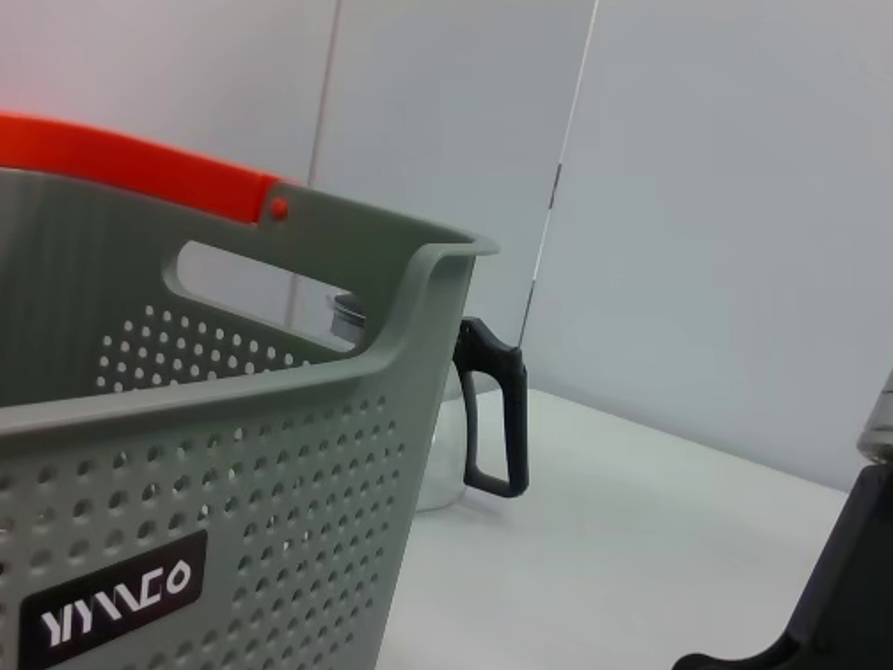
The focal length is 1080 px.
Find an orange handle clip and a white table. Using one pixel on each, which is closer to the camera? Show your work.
Orange handle clip: pixel (98, 146), depth: about 50.4 cm
White table: pixel (631, 569), depth: about 64.6 cm
Depths: 50.4 < 64.6
Closer to the camera: orange handle clip
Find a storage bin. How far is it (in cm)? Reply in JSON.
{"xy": [187, 535], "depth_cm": 28.8}
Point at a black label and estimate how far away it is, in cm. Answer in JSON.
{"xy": [116, 610], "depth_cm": 27.3}
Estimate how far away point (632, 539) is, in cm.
69.8
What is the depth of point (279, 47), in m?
0.624
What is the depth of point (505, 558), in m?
0.620
